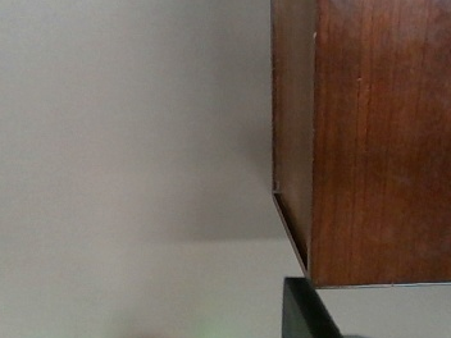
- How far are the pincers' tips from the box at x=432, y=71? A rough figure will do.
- 34cm
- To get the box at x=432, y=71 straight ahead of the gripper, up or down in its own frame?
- up
